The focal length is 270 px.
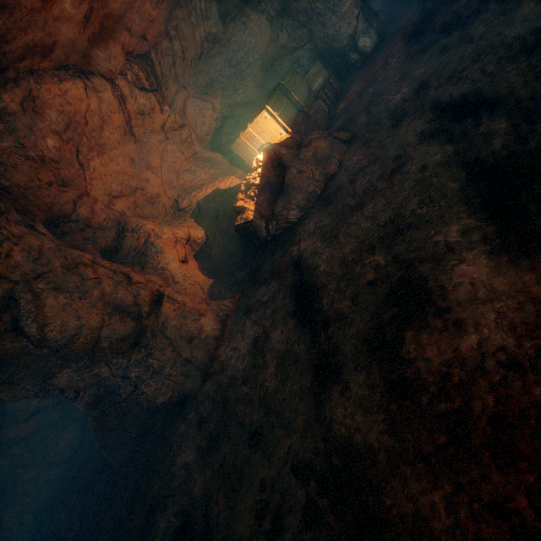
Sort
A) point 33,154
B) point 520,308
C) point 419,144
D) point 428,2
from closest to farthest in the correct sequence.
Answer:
point 520,308, point 419,144, point 33,154, point 428,2

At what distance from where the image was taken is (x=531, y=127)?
115 inches

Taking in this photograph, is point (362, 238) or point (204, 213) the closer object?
point (362, 238)

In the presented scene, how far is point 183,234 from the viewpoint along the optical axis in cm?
686

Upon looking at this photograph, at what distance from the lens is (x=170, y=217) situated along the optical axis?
27.2ft

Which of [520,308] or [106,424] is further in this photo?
[106,424]

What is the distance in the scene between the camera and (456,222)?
9.29ft

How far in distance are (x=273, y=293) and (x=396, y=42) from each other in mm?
7734

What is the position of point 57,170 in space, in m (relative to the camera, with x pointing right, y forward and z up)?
(-4.03, 5.11, 1.89)

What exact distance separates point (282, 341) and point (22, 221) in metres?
4.60

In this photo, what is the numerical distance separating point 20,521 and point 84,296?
27.3 ft

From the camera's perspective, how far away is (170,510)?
139 inches

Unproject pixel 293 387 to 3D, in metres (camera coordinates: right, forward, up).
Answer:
(0.29, 3.38, -1.46)

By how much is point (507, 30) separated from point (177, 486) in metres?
8.17

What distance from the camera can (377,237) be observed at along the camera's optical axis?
3.57 metres

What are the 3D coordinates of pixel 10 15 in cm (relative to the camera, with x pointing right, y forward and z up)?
(-336, 349, 329)

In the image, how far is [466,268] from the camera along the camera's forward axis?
2.48m

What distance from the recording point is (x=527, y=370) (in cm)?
181

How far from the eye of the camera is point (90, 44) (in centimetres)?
554

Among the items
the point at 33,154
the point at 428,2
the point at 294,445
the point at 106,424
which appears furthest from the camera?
the point at 428,2

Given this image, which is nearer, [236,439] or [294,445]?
[294,445]

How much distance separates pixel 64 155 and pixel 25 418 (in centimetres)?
936

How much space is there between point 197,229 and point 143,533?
615 centimetres
